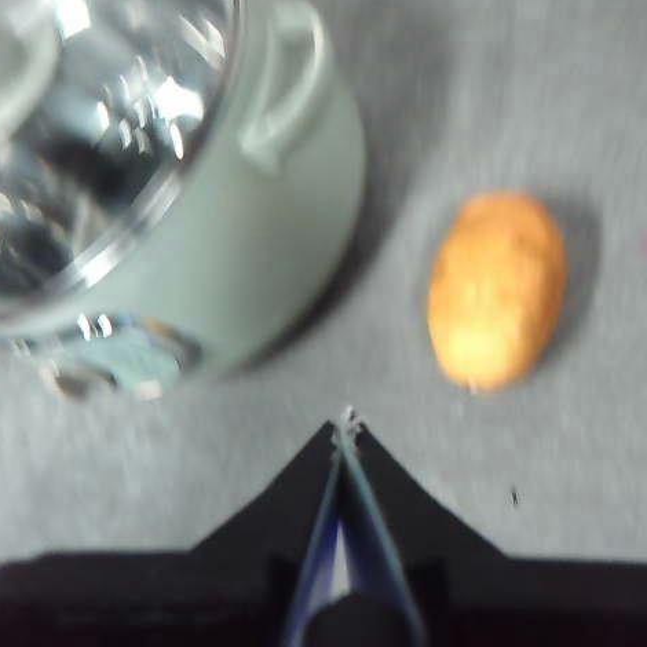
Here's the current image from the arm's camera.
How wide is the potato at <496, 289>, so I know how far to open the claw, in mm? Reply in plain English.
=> Side to side, the width of the potato at <496, 289> is about 59 mm.
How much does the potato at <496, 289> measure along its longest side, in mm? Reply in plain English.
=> The true length of the potato at <496, 289>, not its pixel size, is 94 mm.
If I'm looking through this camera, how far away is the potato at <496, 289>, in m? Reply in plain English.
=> The potato at <496, 289> sits 0.261 m from the camera.
